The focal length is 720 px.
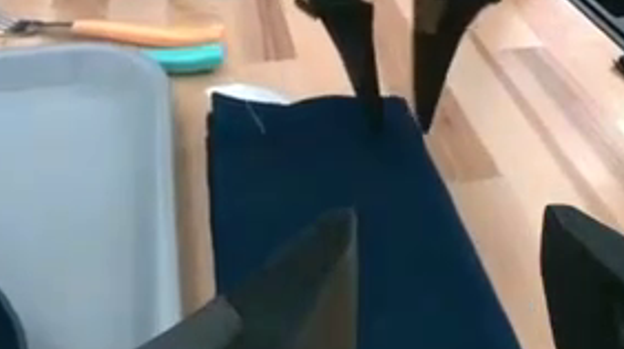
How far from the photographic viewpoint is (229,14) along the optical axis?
559 mm

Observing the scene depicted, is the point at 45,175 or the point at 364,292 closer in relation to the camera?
the point at 364,292

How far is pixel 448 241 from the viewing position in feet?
1.110

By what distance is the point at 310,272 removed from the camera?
8.3cm

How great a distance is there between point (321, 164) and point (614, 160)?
0.166m

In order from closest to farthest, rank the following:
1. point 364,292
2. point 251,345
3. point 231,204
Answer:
point 251,345 → point 364,292 → point 231,204

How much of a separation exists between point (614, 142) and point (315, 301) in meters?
0.378

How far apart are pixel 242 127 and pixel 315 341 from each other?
0.341m

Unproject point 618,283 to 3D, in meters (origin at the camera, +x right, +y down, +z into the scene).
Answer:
(0.034, 0.012, 0.077)

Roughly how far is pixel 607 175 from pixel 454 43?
12.0 centimetres

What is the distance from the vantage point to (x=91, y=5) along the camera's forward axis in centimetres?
57.3

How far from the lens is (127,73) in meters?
0.452

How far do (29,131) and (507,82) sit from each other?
0.296 m

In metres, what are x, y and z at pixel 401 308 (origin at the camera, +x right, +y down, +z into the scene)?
(0.039, 0.057, 0.311)

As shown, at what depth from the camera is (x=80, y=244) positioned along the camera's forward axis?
1.168ft

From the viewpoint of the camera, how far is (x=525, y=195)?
37.2 centimetres

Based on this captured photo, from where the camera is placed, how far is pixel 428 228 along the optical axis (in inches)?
13.67

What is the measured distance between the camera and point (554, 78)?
0.468 meters

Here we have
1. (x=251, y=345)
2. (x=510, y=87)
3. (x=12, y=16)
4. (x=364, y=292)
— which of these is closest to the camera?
(x=251, y=345)

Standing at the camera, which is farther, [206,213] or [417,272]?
[206,213]

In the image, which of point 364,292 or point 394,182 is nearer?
point 364,292

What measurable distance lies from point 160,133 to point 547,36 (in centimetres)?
29.6

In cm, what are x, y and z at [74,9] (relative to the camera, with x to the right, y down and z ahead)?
(-18.3, -12.9, 57.0)
